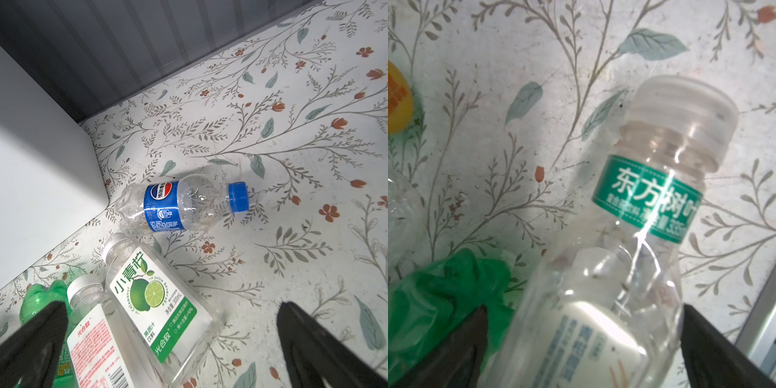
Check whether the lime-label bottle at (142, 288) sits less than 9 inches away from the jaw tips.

yep

